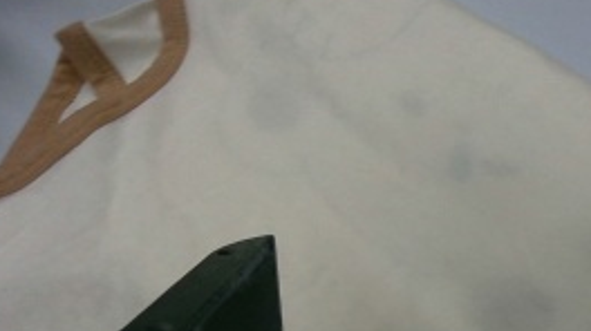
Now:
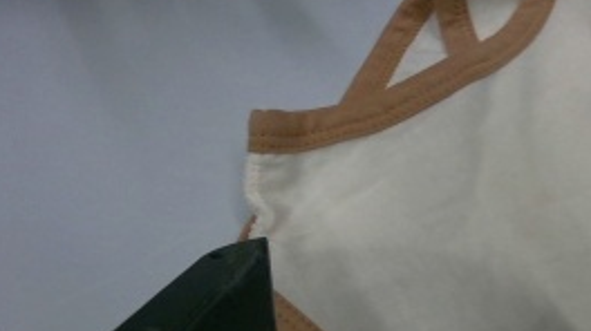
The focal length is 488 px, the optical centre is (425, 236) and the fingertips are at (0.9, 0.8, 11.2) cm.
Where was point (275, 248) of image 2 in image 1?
out of view
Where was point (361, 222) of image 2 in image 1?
[1, 269]
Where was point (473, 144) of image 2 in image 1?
[105, 178]
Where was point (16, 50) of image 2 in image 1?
out of view
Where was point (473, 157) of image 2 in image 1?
[104, 189]
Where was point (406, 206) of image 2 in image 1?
[42, 245]
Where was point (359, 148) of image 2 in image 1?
[3, 206]
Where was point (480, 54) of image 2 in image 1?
[111, 102]
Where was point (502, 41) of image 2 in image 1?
[138, 86]
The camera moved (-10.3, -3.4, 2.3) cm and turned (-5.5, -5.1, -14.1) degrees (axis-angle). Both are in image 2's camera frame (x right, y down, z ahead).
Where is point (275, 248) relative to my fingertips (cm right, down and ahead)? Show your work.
In image 1: out of view, so can't triangulate
Depth by eye ≈ 14.3 cm
Right of the camera = (x - centre x) · depth / focal length = (275 - 425) · 14.3 / 488 = -4.4 cm
Down from the camera = (y - centre y) · depth / focal length = (248 - 236) · 14.3 / 488 = 0.4 cm
From the fingertips = (right, down, depth) - fingertips = (-4.4, 0.4, 14.3) - (0.9, 0.8, 11.2) = (-5.3, -0.4, 3.1) cm
Would closing now pinch that exact spot? no
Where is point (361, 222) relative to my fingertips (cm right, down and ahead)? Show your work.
In image 1: (1, 269)
Lens distortion: small
Corrected for the turn = (1, 269) rotated by (5.5, 5.1, 14.1) degrees = (79, 129)
Parallax in x = 79 - 361 = -282 px
Pixels from centre = 79 - 425 = -346 px
Depth = (focal length · move right - pixels from centre · move ahead) / parallax = (488 · (-10.3) - (-346) · 2.3) / (-282) = (-5026.4 - (-795.8)) / (-282) = -4230.6 / (-282) = 15.0 cm
Right of the camera = (x - centre x) · depth / focal length = (361 - 425) · 15.0 / 488 = -2.0 cm
Down from the camera = (y - centre y) · depth / focal length = (222 - 236) · 15.0 / 488 = -0.4 cm
From the fingertips = (right, down, depth) - fingertips = (-2.0, -0.4, 15.0) - (0.9, 0.8, 11.2) = (-2.9, -1.2, 3.8) cm
Would closing now pinch that exact spot? no
